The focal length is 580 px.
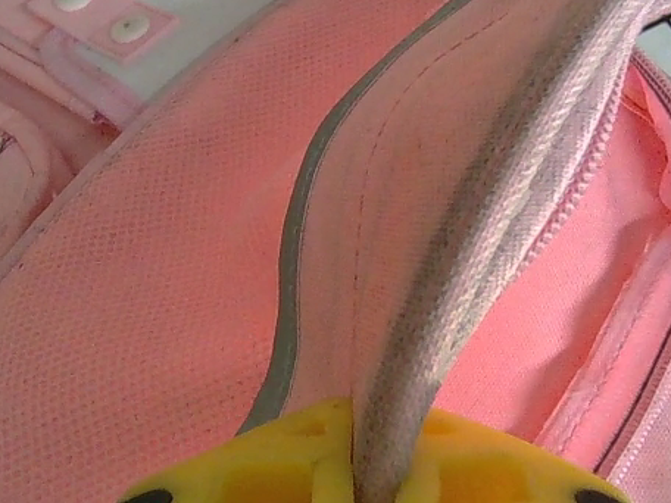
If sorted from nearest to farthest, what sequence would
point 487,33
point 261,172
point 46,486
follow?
point 487,33 → point 46,486 → point 261,172

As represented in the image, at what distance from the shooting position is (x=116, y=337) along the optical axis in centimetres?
15.1

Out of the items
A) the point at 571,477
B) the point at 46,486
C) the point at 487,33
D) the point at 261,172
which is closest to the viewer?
the point at 571,477

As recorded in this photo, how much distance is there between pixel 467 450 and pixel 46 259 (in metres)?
0.128

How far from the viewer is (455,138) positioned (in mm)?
81

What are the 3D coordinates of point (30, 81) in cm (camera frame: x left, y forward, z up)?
(10.5, 19.8, 5.8)

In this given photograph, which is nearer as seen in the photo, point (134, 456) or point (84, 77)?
point (134, 456)

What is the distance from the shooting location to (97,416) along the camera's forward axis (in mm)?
144

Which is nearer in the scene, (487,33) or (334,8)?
(487,33)

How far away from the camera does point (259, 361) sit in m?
0.153

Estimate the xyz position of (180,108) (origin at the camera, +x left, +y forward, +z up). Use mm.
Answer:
(46, 171, 43)

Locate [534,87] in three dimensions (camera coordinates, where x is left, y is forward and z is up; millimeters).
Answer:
(-26, 74, 21)

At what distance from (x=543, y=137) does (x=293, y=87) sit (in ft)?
0.370

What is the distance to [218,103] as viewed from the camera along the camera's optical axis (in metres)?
0.171

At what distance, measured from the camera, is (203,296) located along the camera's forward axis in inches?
6.23

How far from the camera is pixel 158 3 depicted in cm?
20.4

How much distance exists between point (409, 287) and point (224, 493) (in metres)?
0.032

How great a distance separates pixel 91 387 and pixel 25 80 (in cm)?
11.6

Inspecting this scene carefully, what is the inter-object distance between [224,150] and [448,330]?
11.4 centimetres

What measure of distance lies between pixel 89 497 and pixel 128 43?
141mm

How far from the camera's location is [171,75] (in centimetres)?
18.7

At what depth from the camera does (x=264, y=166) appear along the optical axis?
0.545ft

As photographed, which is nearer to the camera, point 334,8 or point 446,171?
point 446,171
